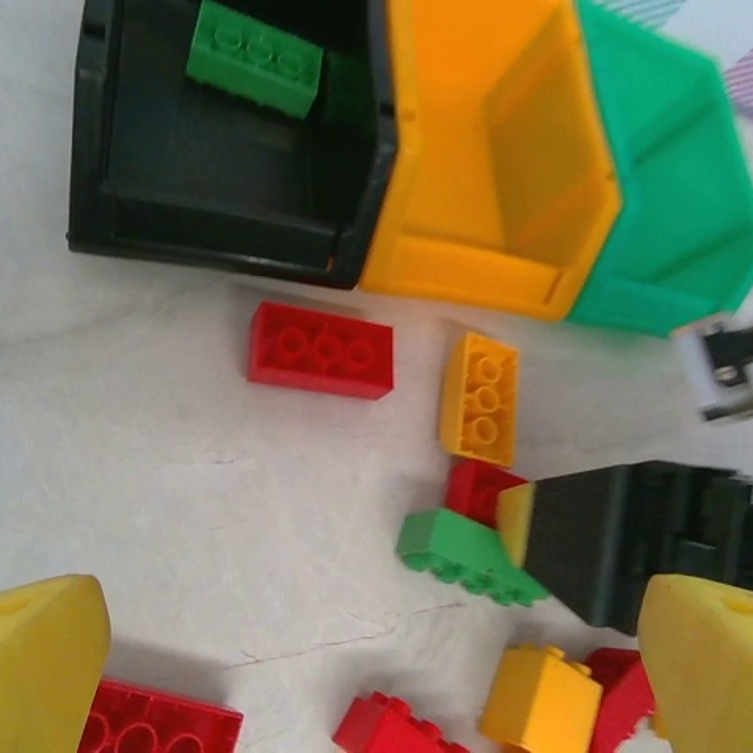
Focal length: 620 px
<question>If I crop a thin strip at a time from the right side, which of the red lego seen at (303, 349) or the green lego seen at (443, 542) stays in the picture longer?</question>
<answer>the red lego</answer>
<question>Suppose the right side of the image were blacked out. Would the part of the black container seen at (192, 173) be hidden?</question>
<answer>no</answer>
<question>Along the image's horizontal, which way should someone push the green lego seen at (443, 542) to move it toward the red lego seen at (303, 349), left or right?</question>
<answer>left</answer>
